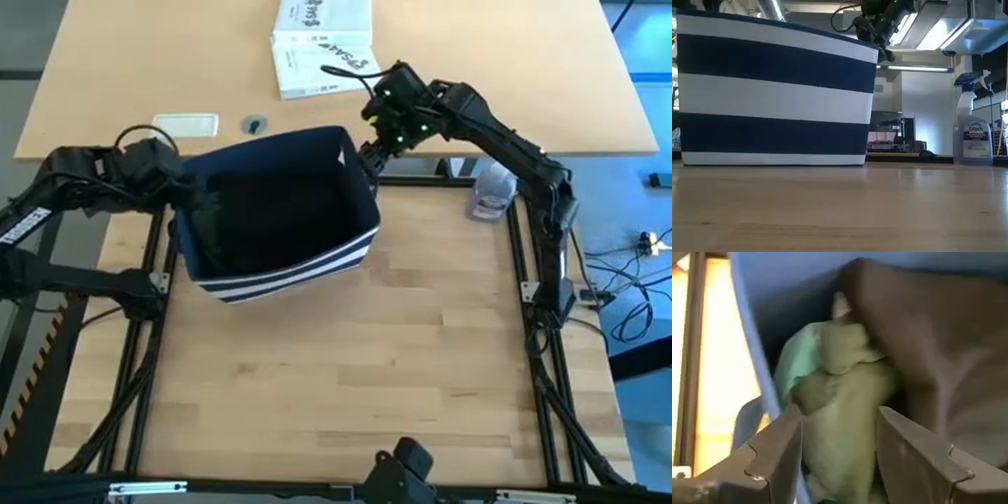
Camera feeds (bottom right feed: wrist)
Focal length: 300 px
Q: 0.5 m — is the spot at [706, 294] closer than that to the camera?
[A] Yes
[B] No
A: [A] Yes
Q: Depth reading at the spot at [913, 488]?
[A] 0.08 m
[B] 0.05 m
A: [A] 0.08 m
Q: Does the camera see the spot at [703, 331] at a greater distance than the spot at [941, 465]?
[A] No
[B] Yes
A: [B] Yes
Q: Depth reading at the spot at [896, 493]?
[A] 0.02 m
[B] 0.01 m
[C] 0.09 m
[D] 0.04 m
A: [C] 0.09 m
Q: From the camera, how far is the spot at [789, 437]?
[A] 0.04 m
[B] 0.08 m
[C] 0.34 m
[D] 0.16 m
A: [B] 0.08 m
